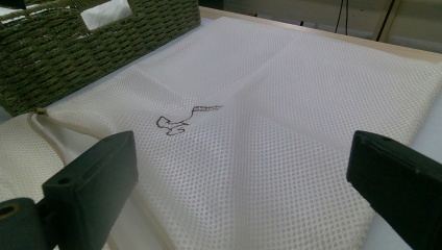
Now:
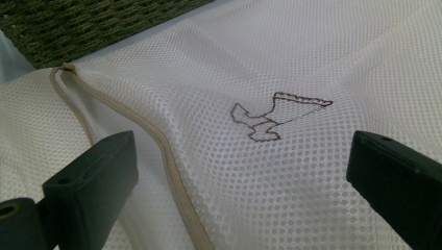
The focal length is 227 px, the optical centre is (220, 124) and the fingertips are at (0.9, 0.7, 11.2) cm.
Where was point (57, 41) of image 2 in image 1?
[31, 94]
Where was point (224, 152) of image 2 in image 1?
[151, 145]
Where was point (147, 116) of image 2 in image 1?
[100, 131]
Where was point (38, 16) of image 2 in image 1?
[15, 77]
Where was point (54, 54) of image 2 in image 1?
[28, 104]
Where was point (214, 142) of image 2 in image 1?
[144, 140]
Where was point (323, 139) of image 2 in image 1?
[212, 129]
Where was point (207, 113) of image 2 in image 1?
[140, 123]
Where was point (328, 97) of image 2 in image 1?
[224, 104]
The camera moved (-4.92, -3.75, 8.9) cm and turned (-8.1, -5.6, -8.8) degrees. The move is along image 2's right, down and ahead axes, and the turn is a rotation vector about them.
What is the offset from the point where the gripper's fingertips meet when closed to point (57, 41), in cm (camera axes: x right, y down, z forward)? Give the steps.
Match in image 1: (31, 94)
Lens distortion: small, but the shift is too small to rely on once the turn is undone
Depth by eye ≈ 24.1 cm
Right of the camera ≈ -17.5 cm
Down from the camera ≈ -9.0 cm
From the fingertips = (right, down, depth) − fingertips = (-17.5, -9.0, 24.1) − (0.9, 0.7, 11.2) = (-18.4, -9.7, 12.9) cm
Between the fingers? no
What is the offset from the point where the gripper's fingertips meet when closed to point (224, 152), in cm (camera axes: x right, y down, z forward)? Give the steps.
Match in image 1: (151, 145)
Lens distortion: small
Without the rotation = (151, 145) rotated by (8.1, 5.6, 8.8) degrees = (175, 104)
Disparity in x = 175 − 224 = -49 px
Pixels from centre = 175 − 220 = -45 px
Depth = (focal length × move right − pixels from centre × move ahead) / disparity = (227 × (-4.92) − (-45) × 8.9) / (-49) = (-1116.84 − (-400.5)) / (-49) = -716.34 / (-49) = 14.6 cm
Right of the camera = (x − centre x) × depth / focal length = (224 − 220) × 14.6 / 227 = 0.3 cm
Down from the camera = (y − centre y) × depth / focal length = (152 − 124) × 14.6 / 227 = 1.8 cm
From the fingertips = (right, down, depth) − fingertips = (0.3, 1.8, 14.6) − (0.9, 0.7, 11.2) = (-0.6, 1.1, 3.4) cm
Between the fingers? no
